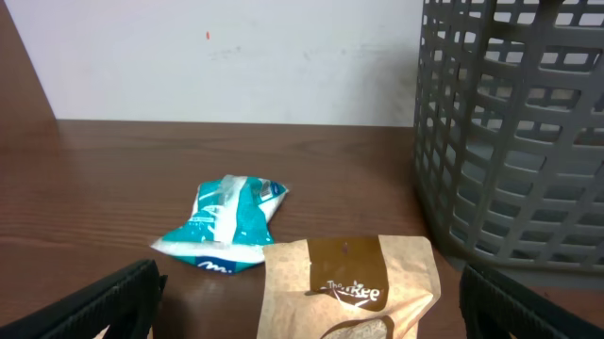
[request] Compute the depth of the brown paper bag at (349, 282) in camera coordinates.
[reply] Looks like 26.4 centimeters.
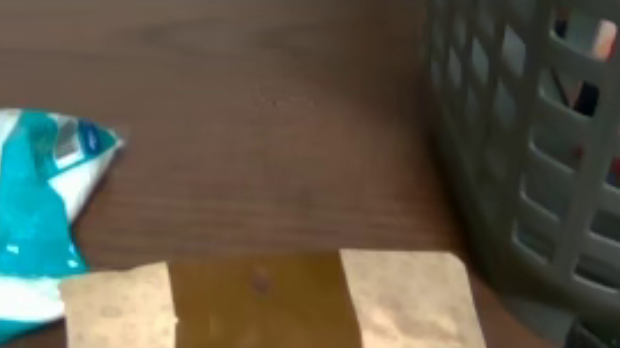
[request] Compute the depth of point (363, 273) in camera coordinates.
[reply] Looks like 26.0 centimeters.
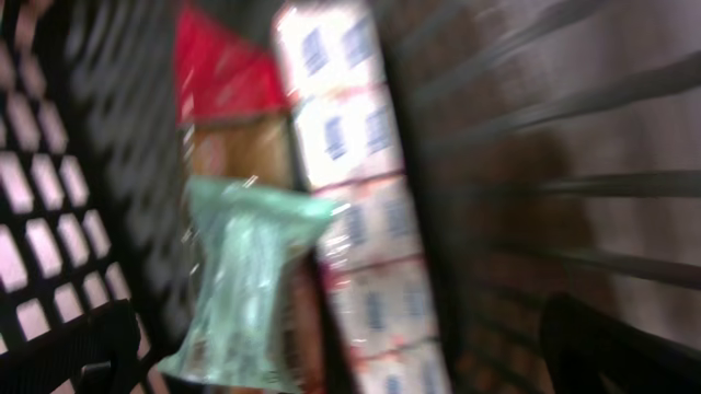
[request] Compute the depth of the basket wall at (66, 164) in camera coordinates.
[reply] Looks like 22.3 centimeters.
